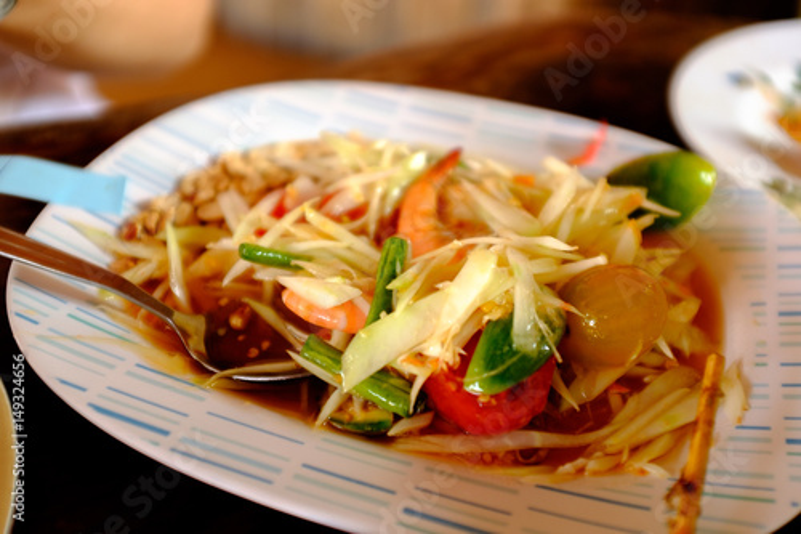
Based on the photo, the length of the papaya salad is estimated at twenty-two centimetres.
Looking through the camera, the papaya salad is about thirty-five centimetres away.
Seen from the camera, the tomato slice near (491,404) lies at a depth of thirty-four centimetres.
